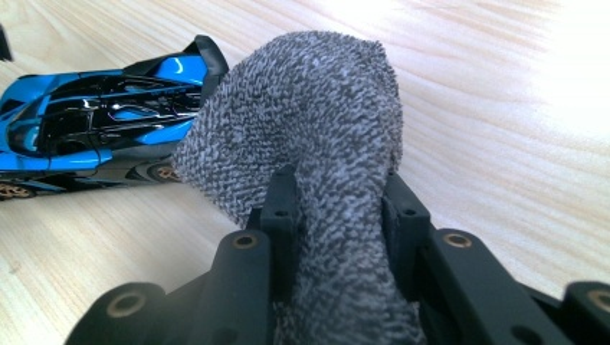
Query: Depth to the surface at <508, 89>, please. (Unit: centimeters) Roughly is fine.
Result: 16 cm from the camera.
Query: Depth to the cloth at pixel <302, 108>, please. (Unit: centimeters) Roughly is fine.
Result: 8 cm from the camera.
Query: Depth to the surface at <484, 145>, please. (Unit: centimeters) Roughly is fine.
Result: 15 cm from the camera.
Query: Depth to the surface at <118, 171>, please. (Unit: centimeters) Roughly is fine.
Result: 15 cm from the camera.
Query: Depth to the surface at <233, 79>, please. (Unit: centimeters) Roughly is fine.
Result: 9 cm from the camera.
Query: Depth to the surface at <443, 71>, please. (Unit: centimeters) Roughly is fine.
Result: 17 cm from the camera.
